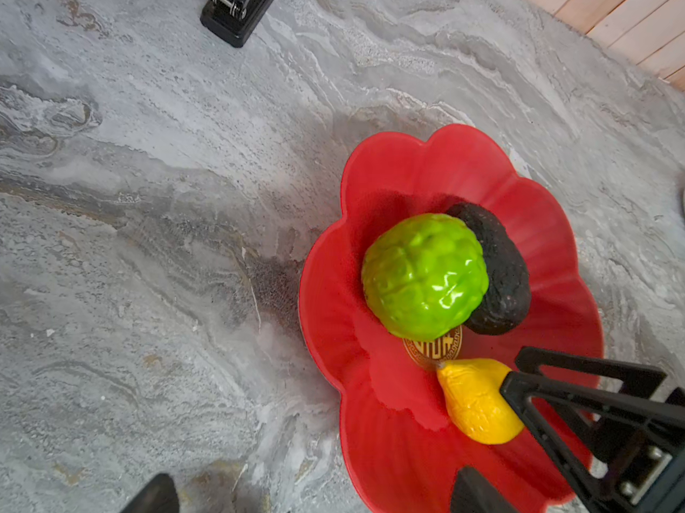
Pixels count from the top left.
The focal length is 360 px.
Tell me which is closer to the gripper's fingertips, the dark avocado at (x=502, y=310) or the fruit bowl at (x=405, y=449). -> fruit bowl
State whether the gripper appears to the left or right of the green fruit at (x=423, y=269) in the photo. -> left
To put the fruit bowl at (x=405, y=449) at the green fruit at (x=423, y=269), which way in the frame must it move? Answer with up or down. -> up
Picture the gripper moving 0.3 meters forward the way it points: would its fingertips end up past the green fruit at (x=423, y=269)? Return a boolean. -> true
